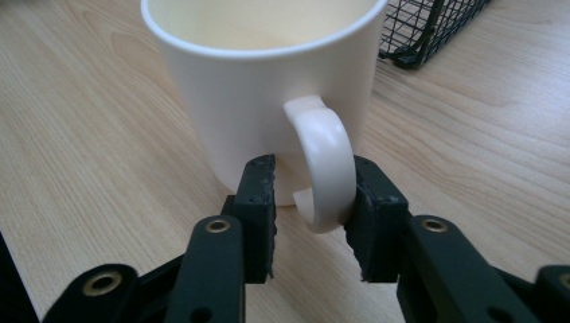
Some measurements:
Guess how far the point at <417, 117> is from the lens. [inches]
Approximately 6.8 inches.

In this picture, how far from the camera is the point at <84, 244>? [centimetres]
About 14.6 centimetres.

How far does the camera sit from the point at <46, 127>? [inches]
Roughly 7.7 inches.

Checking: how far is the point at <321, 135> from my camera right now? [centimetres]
Approximately 7.1 centimetres.

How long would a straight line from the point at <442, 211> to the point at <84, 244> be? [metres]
Looks like 0.178 metres.

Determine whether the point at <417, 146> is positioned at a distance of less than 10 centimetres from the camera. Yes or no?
no

